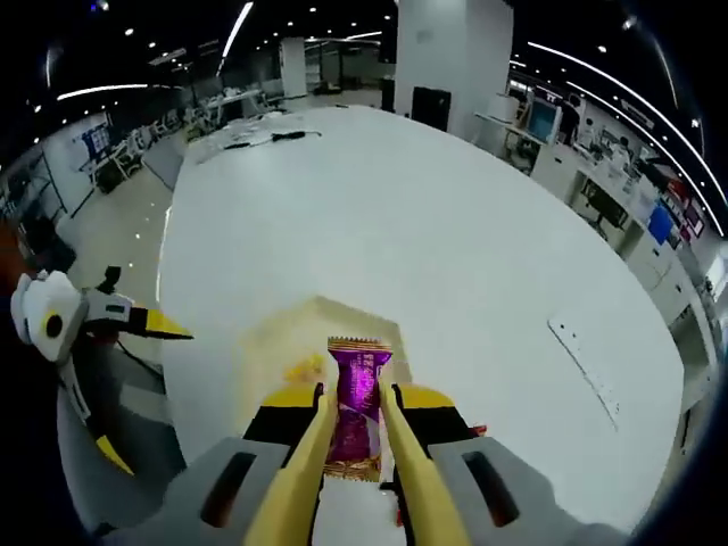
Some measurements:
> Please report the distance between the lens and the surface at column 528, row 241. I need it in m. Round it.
approx. 0.45 m
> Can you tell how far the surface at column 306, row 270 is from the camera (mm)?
approx. 380 mm
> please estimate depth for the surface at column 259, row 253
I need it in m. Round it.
approx. 0.40 m
